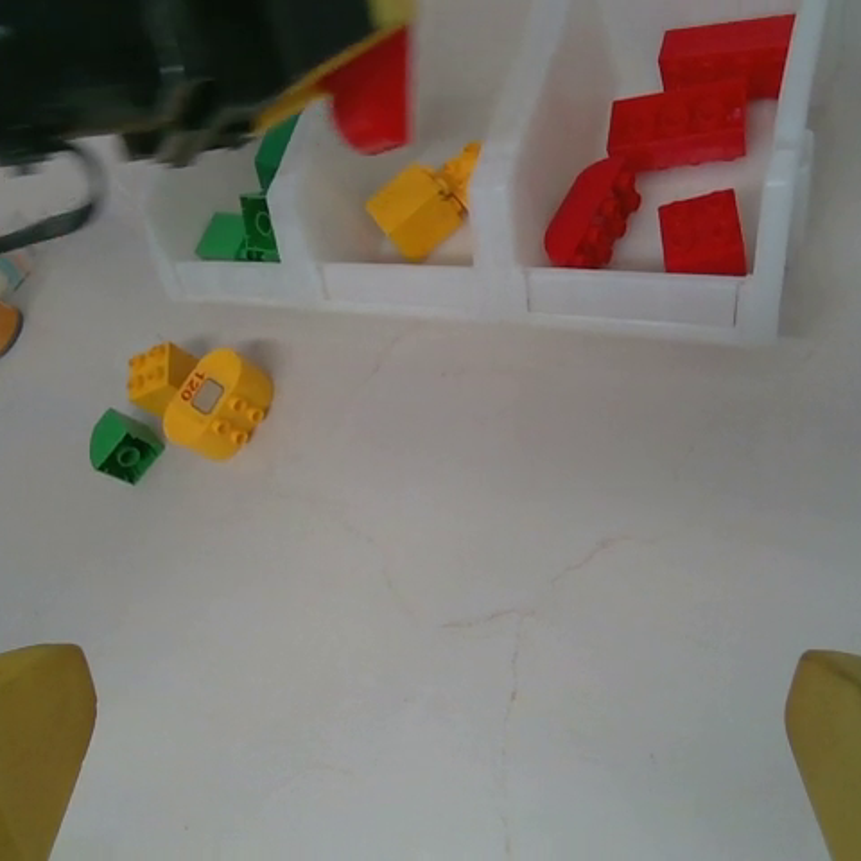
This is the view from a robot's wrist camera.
Input: Drag the small green brick @ (124, 447) horizontally toward the nearest side edge of the frame. Which of its sides is at the front, right or left?
Output: Left.
Input: With the gripper at the image centre, which of its sides is more likely to bump the yellow lego @ (225, 399), left or right?
Output: Left.
Input: Which side edge, right or left, would the yellow lego @ (225, 399) leave the frame through if it took the longest horizontal path out?
Output: Right.
